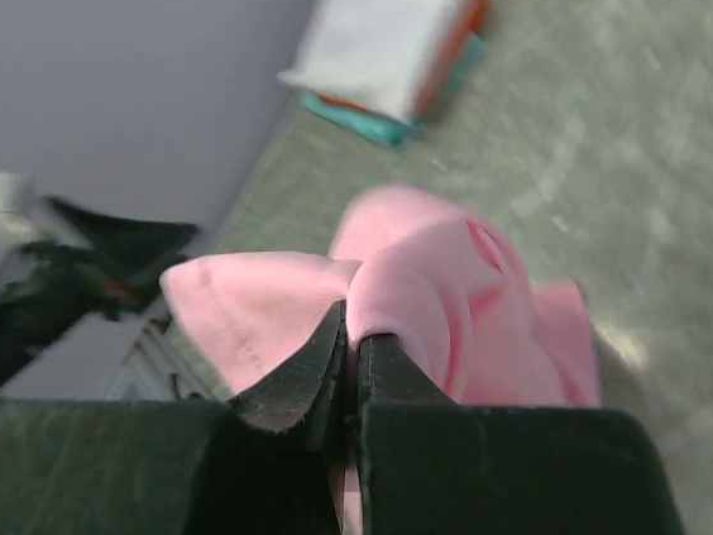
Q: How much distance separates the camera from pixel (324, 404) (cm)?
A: 7.8 cm.
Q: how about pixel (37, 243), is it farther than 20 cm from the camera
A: Yep.
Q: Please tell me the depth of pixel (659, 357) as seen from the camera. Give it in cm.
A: 41.0 cm.
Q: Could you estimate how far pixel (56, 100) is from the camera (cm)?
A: 65.0 cm.
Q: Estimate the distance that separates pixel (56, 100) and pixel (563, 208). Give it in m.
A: 0.641 m.
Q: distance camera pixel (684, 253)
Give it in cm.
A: 42.0 cm.
